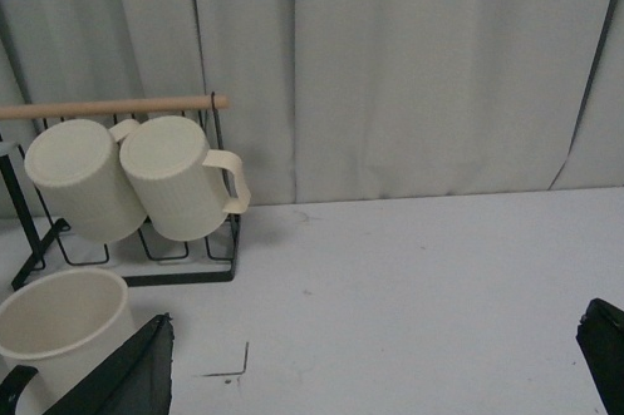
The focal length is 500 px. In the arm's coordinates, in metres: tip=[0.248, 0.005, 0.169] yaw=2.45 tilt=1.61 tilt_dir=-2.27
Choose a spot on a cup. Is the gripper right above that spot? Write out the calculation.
Cup: pixel (58, 319)
Where the gripper would land: below the image
Gap right in the image ~ -0.225 m
Gap up in the image ~ 0.238 m
Image right, in the arm's axes = (cos(yaw), sin(yaw)) = (cos(2.45), sin(2.45)) = (-0.770, 0.638)
Image up, in the arm's axes = (-sin(yaw), cos(yaw)) = (-0.638, -0.770)
Move = gap right * image right + gap up * image up = -0.225 * (-0.770, 0.638) + 0.238 * (-0.638, -0.770) = (0.021, -0.327) m
Goal = tip + move = (0.248, 0.005) + (0.021, -0.327) = (0.269, -0.322) m
Distance to move = sqrt(0.021**2 + (-0.327)**2) = 0.328 m
Lined up (within 0.02 m)? 0.328 >= 0.02, so no
